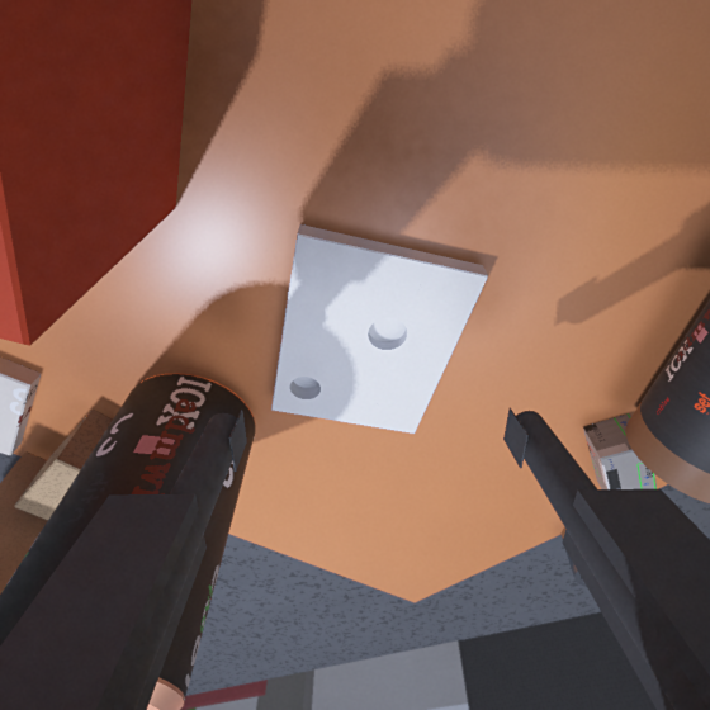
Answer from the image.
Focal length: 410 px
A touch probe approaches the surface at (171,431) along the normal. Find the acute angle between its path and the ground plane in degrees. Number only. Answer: 0
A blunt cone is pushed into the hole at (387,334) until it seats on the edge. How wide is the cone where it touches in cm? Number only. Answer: 1.7
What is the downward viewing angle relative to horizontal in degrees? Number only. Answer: 52
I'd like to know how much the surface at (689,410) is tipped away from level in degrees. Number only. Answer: 73
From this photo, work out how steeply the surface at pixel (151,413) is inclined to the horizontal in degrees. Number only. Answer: 90
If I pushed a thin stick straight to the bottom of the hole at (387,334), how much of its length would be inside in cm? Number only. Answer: 0.6
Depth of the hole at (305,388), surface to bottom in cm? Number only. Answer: 0.8
